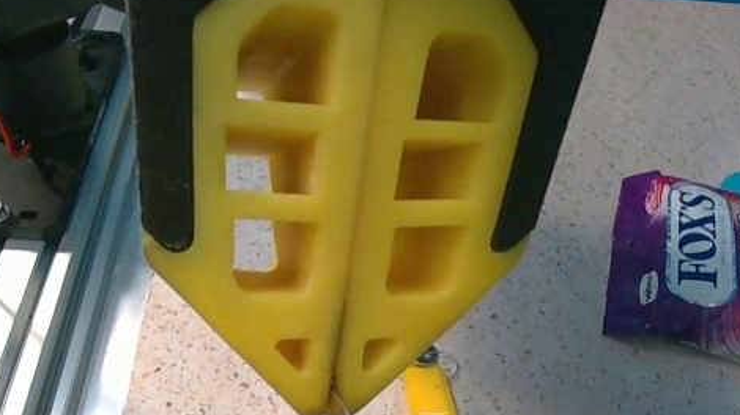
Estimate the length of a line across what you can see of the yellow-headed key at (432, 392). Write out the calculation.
Real size: about 2.4 cm
Edges: (404, 394), (451, 391)
Size in the image = sqrt((451 - 404)^2 + (394 - 391)^2) = 47 px
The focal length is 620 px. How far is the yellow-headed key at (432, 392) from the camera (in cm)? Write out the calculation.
Depth = focal length * real size / size in the image = 620 * 2.4 / 47 = 31.7 cm
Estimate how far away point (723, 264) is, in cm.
34.2
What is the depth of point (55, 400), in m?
0.297
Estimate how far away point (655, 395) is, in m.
0.323
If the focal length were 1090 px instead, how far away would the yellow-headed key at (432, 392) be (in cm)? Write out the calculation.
Depth = focal length * real size / size in the image = 1090 * 2.4 / 47 = 55.7 cm
